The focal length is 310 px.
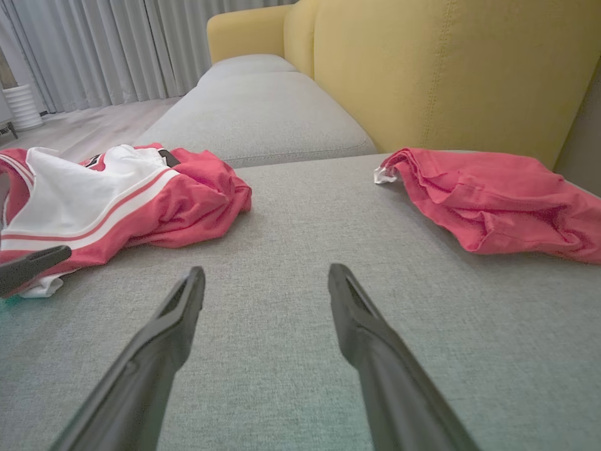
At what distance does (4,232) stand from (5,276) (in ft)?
0.182

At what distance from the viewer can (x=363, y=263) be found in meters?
0.233

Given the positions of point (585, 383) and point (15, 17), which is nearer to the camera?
point (585, 383)

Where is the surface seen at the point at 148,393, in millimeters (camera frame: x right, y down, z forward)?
(-33, 36, 60)

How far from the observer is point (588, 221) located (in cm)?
23.4

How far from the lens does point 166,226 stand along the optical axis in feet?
0.788

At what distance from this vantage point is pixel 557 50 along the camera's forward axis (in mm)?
524

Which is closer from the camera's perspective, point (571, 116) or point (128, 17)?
point (571, 116)

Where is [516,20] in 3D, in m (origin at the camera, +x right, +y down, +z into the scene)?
(0.313, -0.298, 0.494)

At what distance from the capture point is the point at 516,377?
0.539 ft

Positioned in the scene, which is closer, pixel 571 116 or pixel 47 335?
pixel 47 335

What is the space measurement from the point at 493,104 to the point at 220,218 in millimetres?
521

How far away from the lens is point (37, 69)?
297.4 cm

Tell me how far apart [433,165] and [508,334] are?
0.143 metres

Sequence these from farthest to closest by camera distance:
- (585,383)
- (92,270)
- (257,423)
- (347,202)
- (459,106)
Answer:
(459,106) → (347,202) → (92,270) → (585,383) → (257,423)

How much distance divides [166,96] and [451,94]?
3.451 m

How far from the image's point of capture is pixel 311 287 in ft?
0.693

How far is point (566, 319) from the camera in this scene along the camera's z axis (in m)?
0.195

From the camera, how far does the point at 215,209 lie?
0.817ft

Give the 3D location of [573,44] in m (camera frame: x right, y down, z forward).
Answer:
(0.420, -0.279, 0.522)

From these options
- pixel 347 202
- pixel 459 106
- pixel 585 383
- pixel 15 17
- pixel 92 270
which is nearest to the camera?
pixel 585 383

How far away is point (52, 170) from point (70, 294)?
10.8 centimetres

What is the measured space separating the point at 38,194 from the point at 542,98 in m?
0.721
